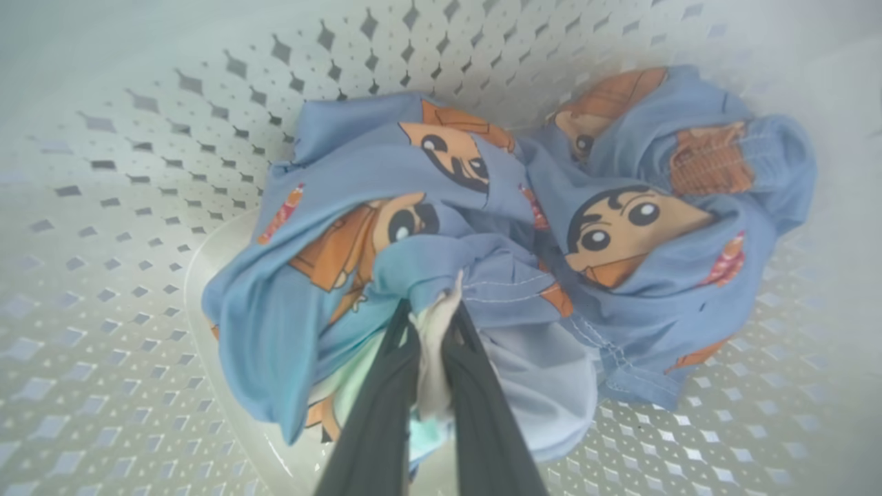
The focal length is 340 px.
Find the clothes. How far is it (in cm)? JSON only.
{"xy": [621, 235], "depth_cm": 12.1}
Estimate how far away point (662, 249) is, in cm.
11.4
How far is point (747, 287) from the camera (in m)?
0.12
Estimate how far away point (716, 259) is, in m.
0.11
